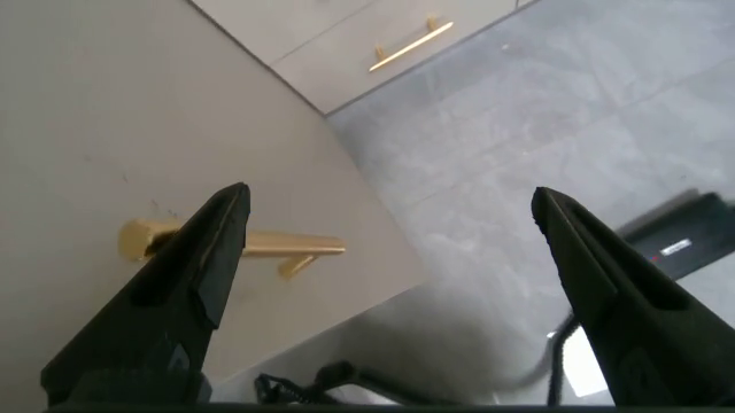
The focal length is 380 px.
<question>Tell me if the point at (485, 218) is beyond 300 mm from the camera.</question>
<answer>Yes.</answer>
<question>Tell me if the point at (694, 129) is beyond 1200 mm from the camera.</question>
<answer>No.</answer>
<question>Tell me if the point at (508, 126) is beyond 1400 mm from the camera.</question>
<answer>No.</answer>
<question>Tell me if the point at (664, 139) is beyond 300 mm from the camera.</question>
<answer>Yes.</answer>
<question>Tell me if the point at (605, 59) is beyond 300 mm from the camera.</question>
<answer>Yes.</answer>
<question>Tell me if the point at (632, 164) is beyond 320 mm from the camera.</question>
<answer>Yes.</answer>
